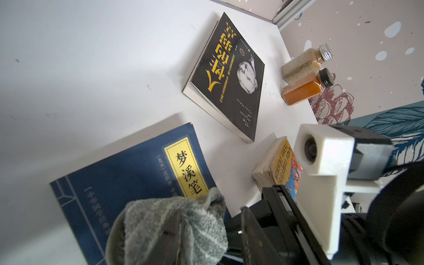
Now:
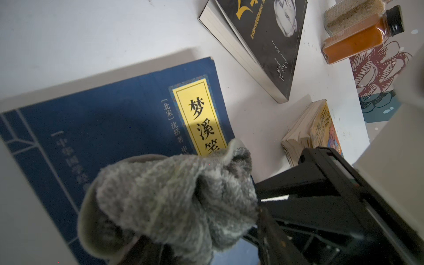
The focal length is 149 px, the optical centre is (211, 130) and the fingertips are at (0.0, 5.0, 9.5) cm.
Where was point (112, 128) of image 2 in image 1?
[123, 181]
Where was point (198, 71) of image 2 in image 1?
[182, 133]
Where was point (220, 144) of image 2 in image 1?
[200, 183]
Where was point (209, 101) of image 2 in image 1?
[190, 152]
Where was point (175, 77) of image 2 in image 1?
[166, 139]
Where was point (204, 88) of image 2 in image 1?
[186, 144]
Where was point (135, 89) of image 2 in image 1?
[137, 151]
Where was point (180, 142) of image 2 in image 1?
[169, 185]
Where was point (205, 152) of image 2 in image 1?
[188, 191]
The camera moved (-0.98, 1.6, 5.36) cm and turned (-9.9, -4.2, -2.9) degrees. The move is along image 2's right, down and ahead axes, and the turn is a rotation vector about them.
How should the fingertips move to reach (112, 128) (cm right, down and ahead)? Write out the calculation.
Match in image 1: (123, 181)
Lens distortion: small
Corrected for the turn = (123, 181) rotated by (9.9, 4.2, 2.9) degrees = (139, 148)
Disparity in x = 139 - 112 = 27 px
Pixels from centre = 139 - 211 = -72 px
Depth = (focal length · move right - pixels from centre · move ahead) / disparity = (149 · (-0.98) - (-72) · 5.36) / 27 = (-146.02 - (-385.92)) / 27 = 239.9 / 27 = 8.9 cm
Right of the camera = (x - centre x) · depth / focal length = (112 - 211) · 8.9 / 149 = -5.9 cm
Down from the camera = (y - centre y) · depth / focal length = (128 - 130) · 8.9 / 149 = -0.1 cm
Offset = (right, down, depth) - fingertips = (-5.9, -0.1, 8.9) - (0.0, 5.0, 9.5) = (-5.9, -5.1, -0.6) cm
Would the fingertips close on that exact spot? no
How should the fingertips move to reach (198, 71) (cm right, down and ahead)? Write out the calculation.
Match in image 1: (182, 133)
Lens distortion: small, but non-square pixels can throw off triangulation
Depth by eye ≈ 12.0 cm
Right of the camera ≈ -1.0 cm
Down from the camera ≈ -4.4 cm
Offset = (right, down, depth) - fingertips = (-1.0, -4.4, 12.0) - (0.0, 5.0, 9.5) = (-1.0, -9.4, 2.5) cm
Would the fingertips close on that exact spot? no
